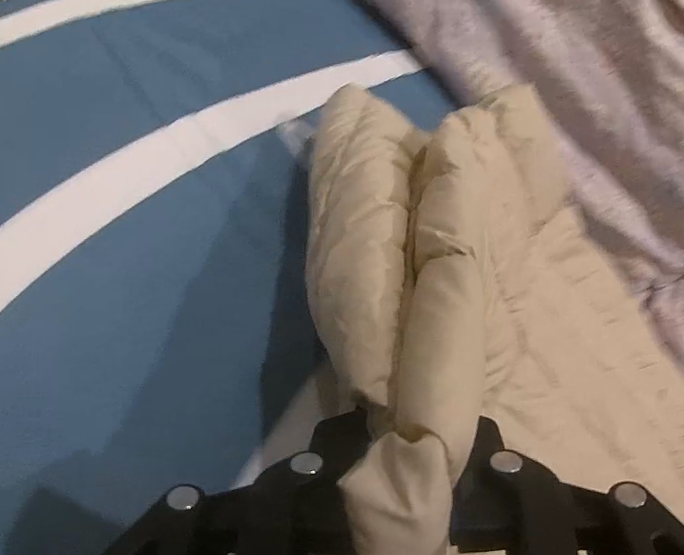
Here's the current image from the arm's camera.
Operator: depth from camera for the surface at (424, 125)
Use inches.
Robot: Roughly 12.5 in
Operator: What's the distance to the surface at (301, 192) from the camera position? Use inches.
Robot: Roughly 8.2 in
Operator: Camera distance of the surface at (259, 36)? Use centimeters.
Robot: Roughly 24.3 cm
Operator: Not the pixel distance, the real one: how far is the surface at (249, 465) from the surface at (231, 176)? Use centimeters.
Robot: Roughly 12.8 cm
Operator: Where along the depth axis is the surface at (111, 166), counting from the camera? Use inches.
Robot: Roughly 6.0 in
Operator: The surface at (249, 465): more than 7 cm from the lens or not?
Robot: Yes
